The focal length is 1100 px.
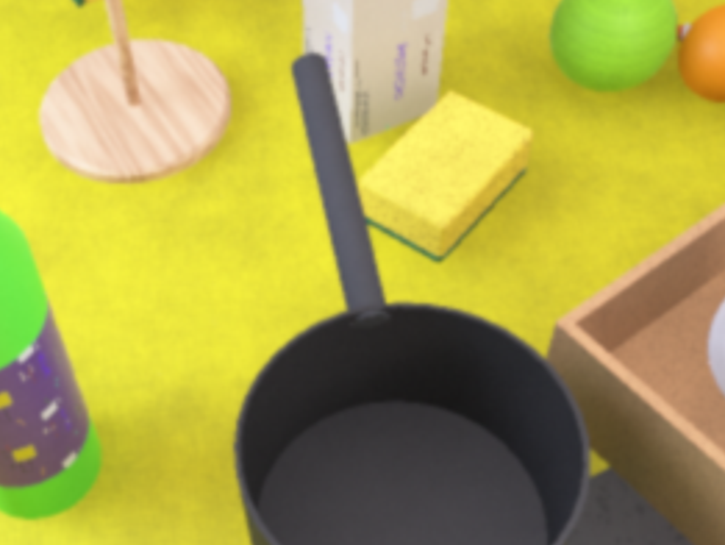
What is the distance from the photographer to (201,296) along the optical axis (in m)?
0.709

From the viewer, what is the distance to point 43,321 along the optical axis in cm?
50.9

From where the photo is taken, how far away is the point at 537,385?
57.8 centimetres

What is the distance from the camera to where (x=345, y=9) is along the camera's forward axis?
71.2cm

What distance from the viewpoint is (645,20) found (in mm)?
770

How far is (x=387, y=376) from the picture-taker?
63.4 cm

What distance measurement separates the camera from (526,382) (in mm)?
586
